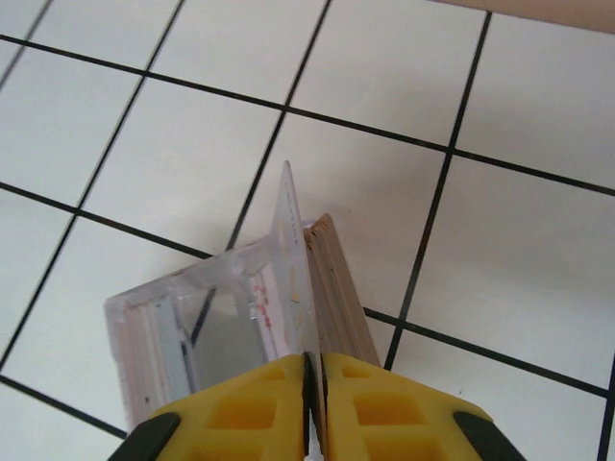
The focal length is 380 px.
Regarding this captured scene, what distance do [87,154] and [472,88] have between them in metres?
0.239

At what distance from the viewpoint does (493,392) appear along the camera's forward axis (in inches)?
7.09

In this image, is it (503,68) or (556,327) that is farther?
(503,68)

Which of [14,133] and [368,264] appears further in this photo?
[14,133]

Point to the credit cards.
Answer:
(338, 287)

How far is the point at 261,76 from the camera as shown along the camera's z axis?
23.8cm

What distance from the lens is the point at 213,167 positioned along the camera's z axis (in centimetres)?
22.6

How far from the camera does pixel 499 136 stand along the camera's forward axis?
21.1 centimetres

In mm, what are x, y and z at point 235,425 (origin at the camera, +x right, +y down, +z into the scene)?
(-14, 36, 72)

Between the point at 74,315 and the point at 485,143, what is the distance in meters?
0.251

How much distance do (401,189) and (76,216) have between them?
0.194m

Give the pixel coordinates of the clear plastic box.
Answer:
(183, 322)

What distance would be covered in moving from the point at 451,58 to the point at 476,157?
0.066 meters

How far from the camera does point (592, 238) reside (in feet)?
0.632

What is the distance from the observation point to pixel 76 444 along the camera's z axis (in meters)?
0.195

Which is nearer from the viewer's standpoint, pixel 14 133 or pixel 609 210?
pixel 609 210

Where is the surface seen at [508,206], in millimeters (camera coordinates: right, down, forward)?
(108, -15, 201)

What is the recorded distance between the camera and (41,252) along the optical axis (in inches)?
8.86

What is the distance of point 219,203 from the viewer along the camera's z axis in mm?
220
